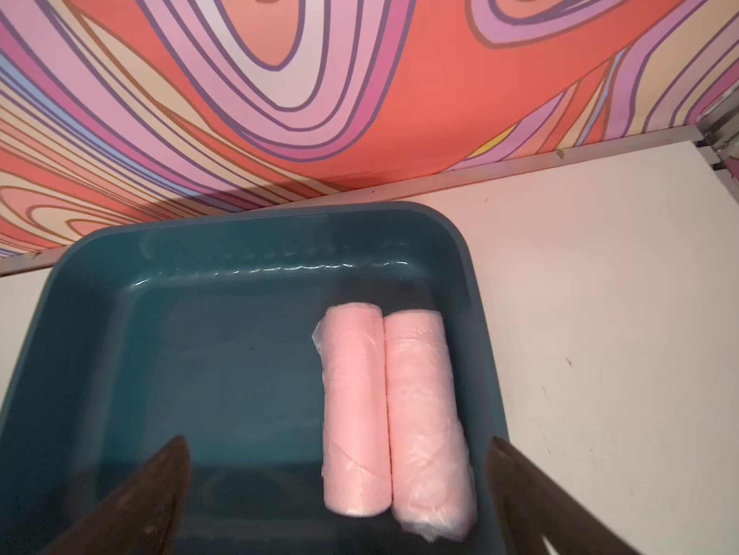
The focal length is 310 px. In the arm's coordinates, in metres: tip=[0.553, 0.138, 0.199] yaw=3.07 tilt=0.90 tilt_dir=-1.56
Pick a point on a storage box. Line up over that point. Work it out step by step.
Storage box: pixel (52, 336)
Spot straight below the gripper: (359, 440)
Offset right in the image ≈ -0.265 m
Offset up in the image ≈ 0.073 m
Image right, in the arm's axes = (cos(yaw), sin(yaw)) = (cos(3.07), sin(3.07)) = (-0.997, 0.072)
Image up, in the arm's axes = (-sin(yaw), cos(yaw)) = (-0.072, -0.997)
Move = offset right × image right + offset up × image up = -0.265 × (-0.997, 0.072) + 0.073 × (-0.072, -0.997) = (0.259, -0.092) m
Goal = tip + move = (0.553, 0.138) + (0.259, -0.092) = (0.812, 0.046) m
Length of the move = √(0.259² + (-0.092)²) = 0.275 m
Already lined up (within 0.02 m)? 0.275 ≥ 0.02, so no
